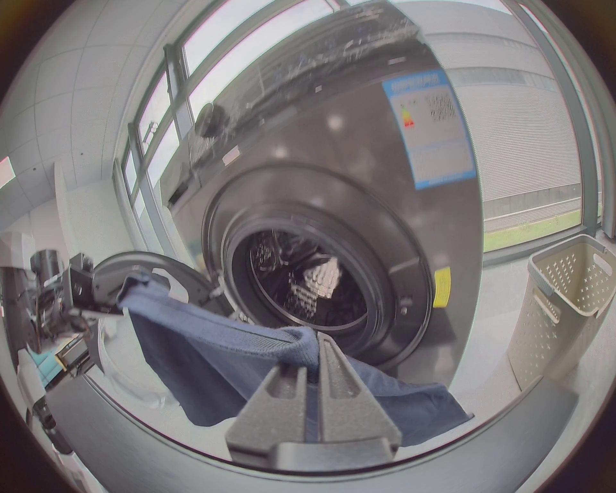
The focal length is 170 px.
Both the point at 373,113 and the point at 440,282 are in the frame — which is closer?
the point at 373,113

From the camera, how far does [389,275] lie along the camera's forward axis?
0.204m

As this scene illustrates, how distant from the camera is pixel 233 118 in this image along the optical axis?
188 mm

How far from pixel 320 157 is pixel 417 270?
177 mm

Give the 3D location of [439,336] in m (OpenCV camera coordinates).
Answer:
(0.200, 0.140, 0.194)

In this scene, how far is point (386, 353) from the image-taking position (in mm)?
257

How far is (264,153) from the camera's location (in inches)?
7.83

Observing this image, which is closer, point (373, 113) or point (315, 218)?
point (373, 113)

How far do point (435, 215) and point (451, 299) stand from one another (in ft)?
0.379

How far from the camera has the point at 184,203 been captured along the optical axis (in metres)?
0.319

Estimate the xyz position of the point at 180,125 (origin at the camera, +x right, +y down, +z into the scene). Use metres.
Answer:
(-1.170, -1.091, 1.070)

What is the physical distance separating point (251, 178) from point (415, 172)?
21.2 centimetres

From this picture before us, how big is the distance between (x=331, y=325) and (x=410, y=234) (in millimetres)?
324

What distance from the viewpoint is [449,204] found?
0.454 feet

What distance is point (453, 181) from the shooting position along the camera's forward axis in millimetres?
128

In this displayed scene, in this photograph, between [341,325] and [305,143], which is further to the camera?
[341,325]

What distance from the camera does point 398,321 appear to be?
0.223 meters
